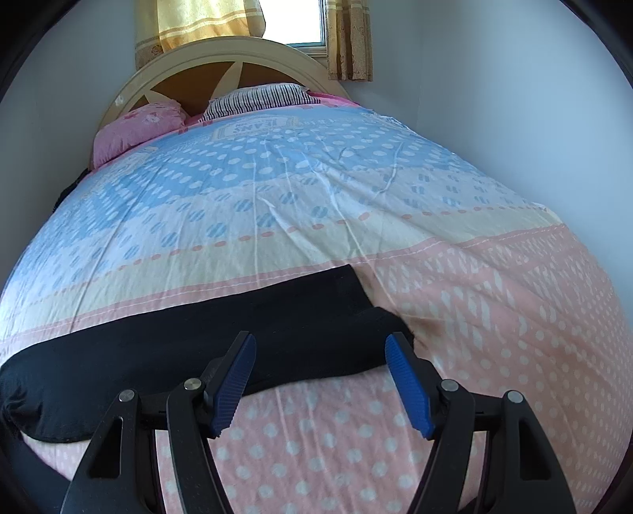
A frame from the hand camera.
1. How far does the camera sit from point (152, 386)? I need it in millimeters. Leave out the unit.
147
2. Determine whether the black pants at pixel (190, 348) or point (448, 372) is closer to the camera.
point (448, 372)
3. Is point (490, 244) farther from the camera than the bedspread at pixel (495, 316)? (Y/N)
Y.
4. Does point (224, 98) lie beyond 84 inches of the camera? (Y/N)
N.
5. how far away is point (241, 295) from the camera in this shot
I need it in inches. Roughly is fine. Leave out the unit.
8
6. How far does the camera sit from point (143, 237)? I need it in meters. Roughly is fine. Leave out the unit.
0.30
